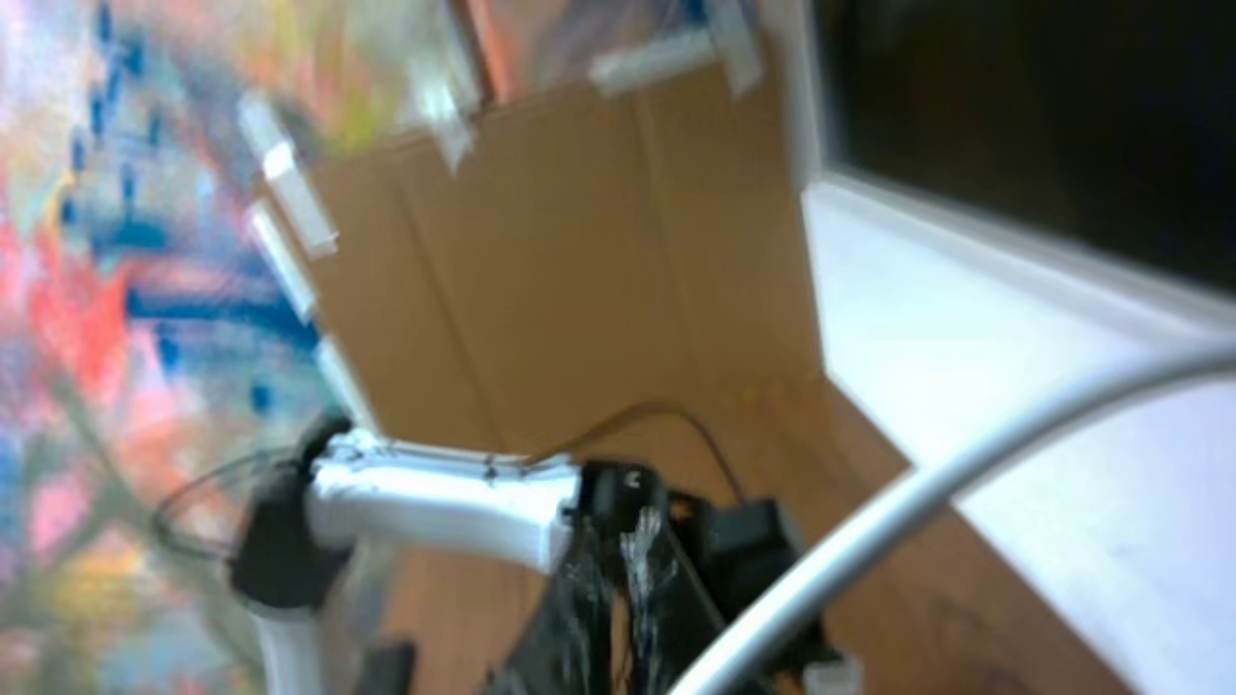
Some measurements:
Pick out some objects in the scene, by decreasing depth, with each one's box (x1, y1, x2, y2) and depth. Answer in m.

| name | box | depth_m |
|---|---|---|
| brown cardboard panel | [307, 158, 500, 448] | 1.038 |
| colorful abstract painting | [0, 0, 406, 695] | 1.032 |
| brown cardboard panel | [388, 89, 697, 448] | 1.027 |
| brown cardboard panel | [637, 70, 821, 390] | 0.994 |

